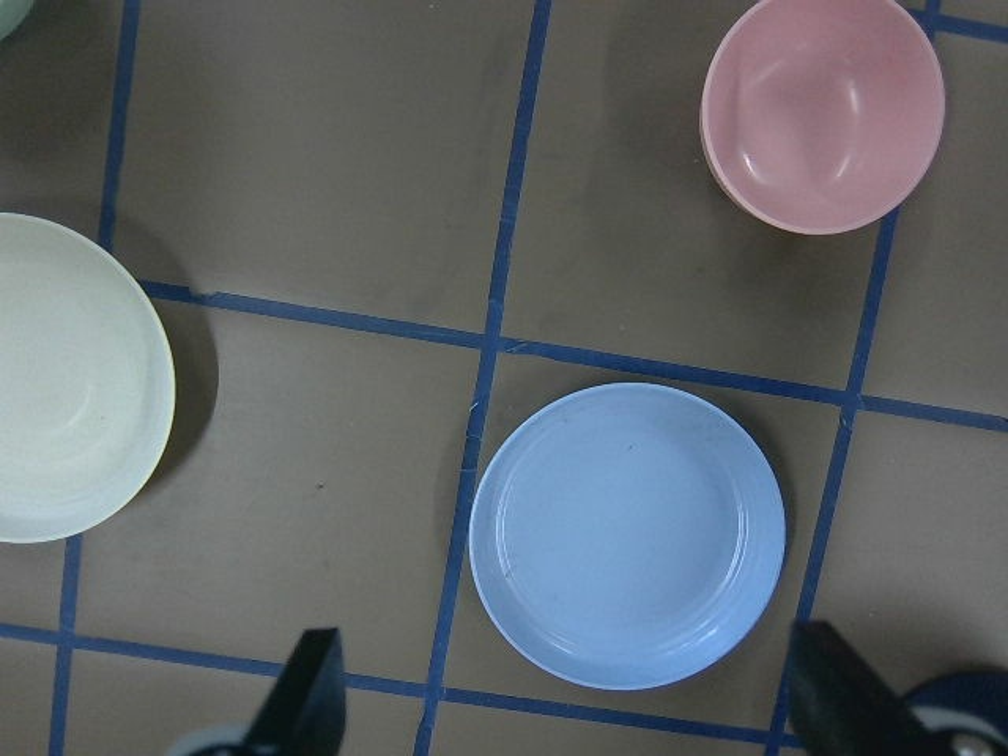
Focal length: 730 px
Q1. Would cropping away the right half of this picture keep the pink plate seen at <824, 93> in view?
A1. No

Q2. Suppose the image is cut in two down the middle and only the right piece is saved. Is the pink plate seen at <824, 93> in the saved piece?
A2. Yes

